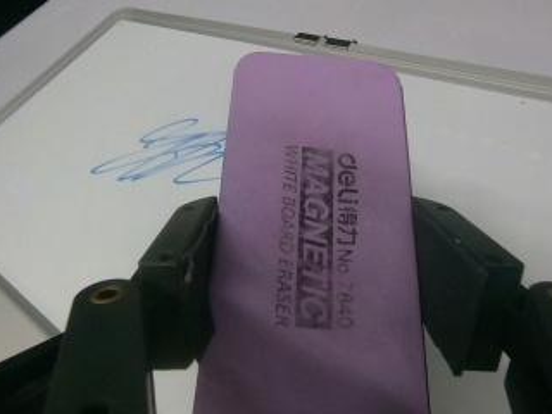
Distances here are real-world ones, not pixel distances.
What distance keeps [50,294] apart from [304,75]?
18.9 centimetres

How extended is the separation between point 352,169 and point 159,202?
15.8 cm

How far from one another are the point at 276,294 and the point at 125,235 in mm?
160

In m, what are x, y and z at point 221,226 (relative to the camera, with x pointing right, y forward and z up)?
(-0.013, 0.091, -0.005)

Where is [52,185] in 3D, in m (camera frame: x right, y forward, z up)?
(-0.156, 0.259, 0.015)

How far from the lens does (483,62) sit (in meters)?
0.23

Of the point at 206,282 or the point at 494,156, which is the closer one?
the point at 206,282

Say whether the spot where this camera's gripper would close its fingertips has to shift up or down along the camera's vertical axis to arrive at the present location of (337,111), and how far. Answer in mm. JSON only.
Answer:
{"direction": "up", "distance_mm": 33}

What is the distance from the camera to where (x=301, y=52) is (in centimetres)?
26.6

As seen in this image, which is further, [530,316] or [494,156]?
[494,156]

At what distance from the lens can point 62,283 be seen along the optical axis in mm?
211

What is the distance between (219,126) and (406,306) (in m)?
0.19

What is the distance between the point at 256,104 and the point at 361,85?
0.03m

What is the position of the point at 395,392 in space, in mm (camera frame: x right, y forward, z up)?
(25, 78, -39)

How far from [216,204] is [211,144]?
153 mm

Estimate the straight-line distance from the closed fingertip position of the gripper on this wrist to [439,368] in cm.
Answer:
8.4

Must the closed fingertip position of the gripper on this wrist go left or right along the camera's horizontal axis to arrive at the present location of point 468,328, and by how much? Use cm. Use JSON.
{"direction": "right", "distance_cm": 2.8}

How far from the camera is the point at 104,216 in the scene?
0.23 meters

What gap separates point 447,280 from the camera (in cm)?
7.7

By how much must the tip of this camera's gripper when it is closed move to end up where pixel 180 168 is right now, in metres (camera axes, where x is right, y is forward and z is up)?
(-0.069, 0.125, 0.031)

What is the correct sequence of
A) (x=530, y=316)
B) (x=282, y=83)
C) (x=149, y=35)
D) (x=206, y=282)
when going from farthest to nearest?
(x=149, y=35)
(x=282, y=83)
(x=206, y=282)
(x=530, y=316)

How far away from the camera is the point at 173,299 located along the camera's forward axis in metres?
0.07

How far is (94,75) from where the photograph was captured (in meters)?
0.32

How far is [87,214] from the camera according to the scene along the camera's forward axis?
0.23m

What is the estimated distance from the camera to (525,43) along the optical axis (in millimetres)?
230

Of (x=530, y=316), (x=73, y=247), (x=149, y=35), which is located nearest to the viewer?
(x=530, y=316)

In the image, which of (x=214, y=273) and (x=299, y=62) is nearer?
(x=214, y=273)
